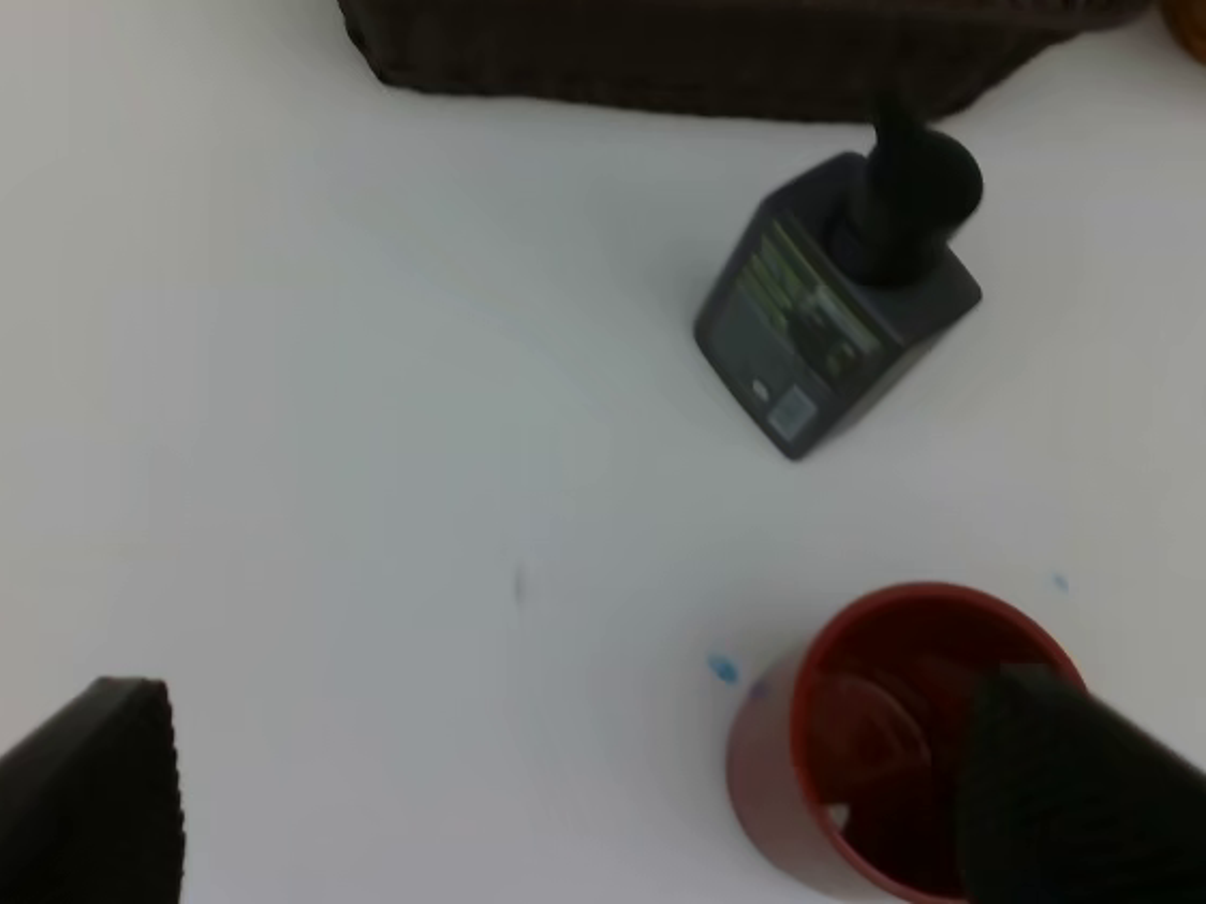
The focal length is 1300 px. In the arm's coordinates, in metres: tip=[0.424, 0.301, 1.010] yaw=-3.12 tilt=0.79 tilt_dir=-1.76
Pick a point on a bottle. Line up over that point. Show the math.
Bottle: pixel (842, 293)
Where the gripper would land: (342, 840)
Error right in the picture ≈ 0.121 m
Error up in the picture ≈ 0.136 m
Picture right, in the arm's axes = (cos(yaw), sin(yaw)) = (cos(-3.12), sin(-3.12)) = (-1.000, -0.022)
Picture up, in the arm's axes = (-sin(yaw), cos(yaw)) = (0.022, -1.000)
Move = error right × picture right + error up × picture up = 0.121 × (-1.000, -0.022) + 0.136 × (0.022, -1.000) = (-0.118, -0.139) m
New position = tip + move = (0.424, 0.301) + (-0.118, -0.139) = (0.306, 0.162) m
Length of the move = √((-0.118)² + (-0.139)²) = 0.182 m
Lined up before the move (within 0.02 m)? 0.182 ≥ 0.02, so no
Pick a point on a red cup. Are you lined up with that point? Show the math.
Red cup: pixel (895, 744)
Where the gripper would land: (342, 840)
Error right in the picture ≈ 0.167 m
Error up in the picture ≈ 0.027 m
Picture right, in the arm's axes = (cos(yaw), sin(yaw)) = (cos(-3.12), sin(-3.12)) = (-1.000, -0.022)
Picture up, in the arm's axes = (-sin(yaw), cos(yaw)) = (0.022, -1.000)
Move = error right × picture right + error up × picture up = 0.167 × (-1.000, -0.022) + 0.027 × (0.022, -1.000) = (-0.166, -0.031) m
New position = tip + move = (0.424, 0.301) + (-0.166, -0.031) = (0.258, 0.270) m
Length of the move = √((-0.166)² + (-0.031)²) = 0.169 m
Lined up (within 0.02 m)? 0.169 ≥ 0.02, so no
